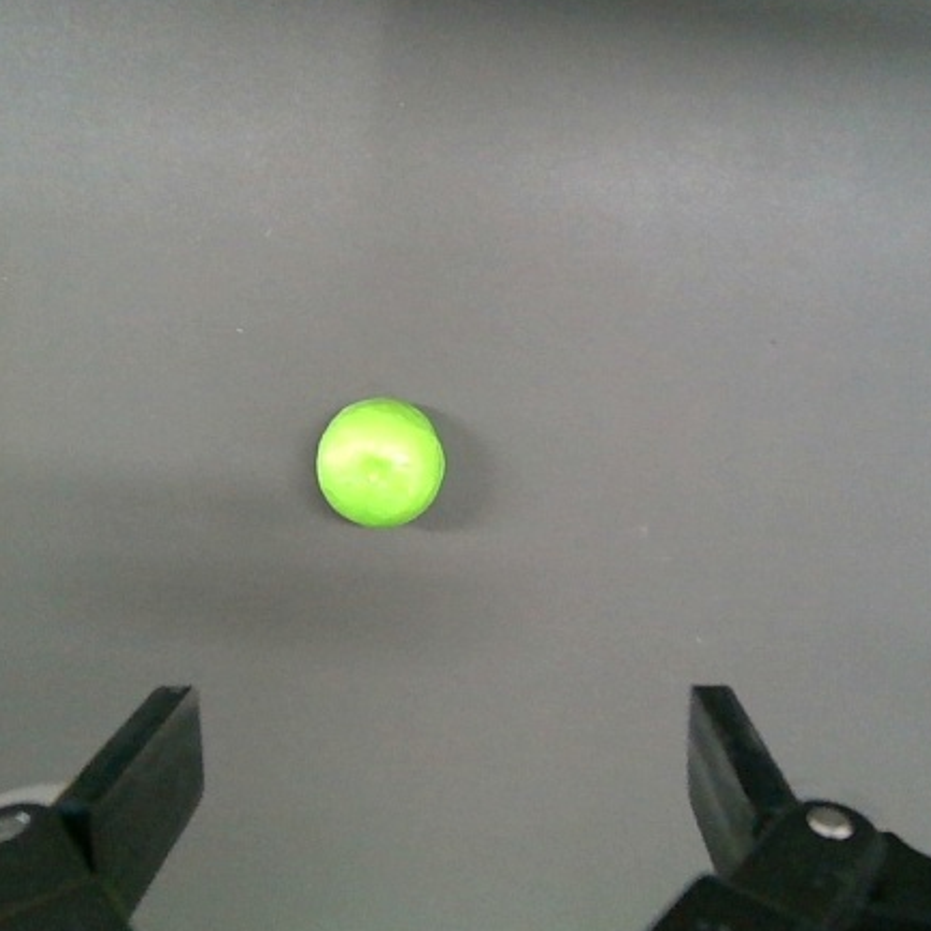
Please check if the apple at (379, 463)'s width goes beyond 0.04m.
yes
